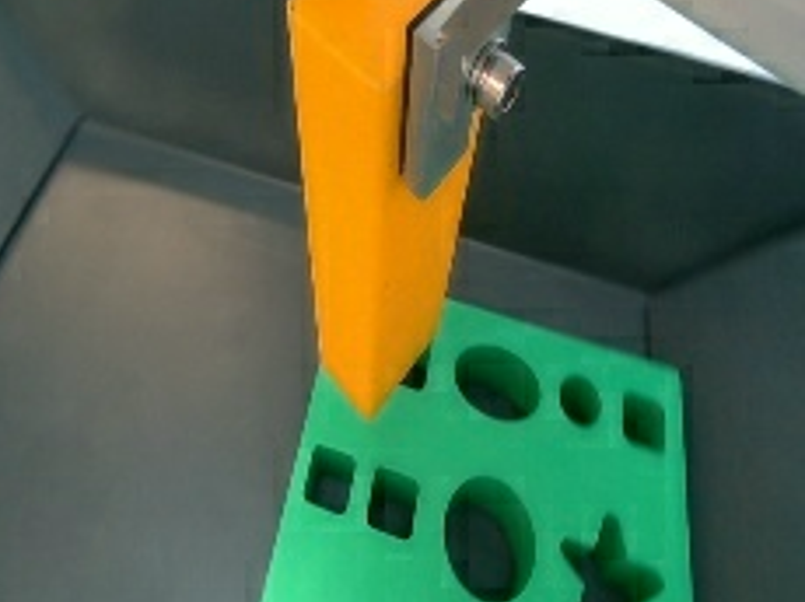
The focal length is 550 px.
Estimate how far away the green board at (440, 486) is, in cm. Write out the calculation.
Real size ≈ 23.6 cm
Edges: (292, 486), (684, 486)
Apparent size = 684 − 292 = 392 px
Distance from the camera = focal length × real size / apparent size = 550 × 23.6 / 392 = 33.1 cm
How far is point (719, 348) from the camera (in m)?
0.37
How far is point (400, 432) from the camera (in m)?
0.34
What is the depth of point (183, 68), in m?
0.46
